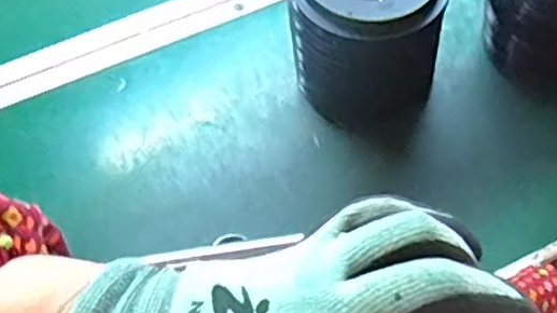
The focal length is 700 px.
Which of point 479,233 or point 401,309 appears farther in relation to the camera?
point 479,233

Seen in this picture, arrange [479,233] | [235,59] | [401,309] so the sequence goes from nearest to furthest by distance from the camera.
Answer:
[401,309], [479,233], [235,59]

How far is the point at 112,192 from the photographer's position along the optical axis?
61.7 centimetres

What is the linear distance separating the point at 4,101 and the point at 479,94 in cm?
43.6

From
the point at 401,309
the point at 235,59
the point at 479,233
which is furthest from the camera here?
the point at 235,59

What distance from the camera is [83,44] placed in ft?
2.216

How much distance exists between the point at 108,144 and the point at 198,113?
0.082 metres

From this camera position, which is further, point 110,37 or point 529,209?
point 110,37

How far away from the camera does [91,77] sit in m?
0.662

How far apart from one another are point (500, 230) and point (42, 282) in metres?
0.422

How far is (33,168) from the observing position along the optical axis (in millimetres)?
629

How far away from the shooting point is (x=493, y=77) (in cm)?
63.3

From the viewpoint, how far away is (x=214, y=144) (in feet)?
2.048

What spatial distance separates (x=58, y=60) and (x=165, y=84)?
0.104 m

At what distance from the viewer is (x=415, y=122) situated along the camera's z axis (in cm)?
62.1

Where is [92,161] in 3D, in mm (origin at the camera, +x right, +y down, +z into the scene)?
(-160, 4, 628)

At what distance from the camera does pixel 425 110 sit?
623 mm

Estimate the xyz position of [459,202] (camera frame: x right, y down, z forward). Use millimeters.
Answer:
(157, 40, 592)

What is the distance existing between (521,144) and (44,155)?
1.382 feet

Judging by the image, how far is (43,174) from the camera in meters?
0.627

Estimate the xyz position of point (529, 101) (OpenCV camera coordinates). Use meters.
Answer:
(0.232, -0.050, 0.622)

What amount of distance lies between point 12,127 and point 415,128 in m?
0.357

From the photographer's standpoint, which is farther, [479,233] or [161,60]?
[161,60]
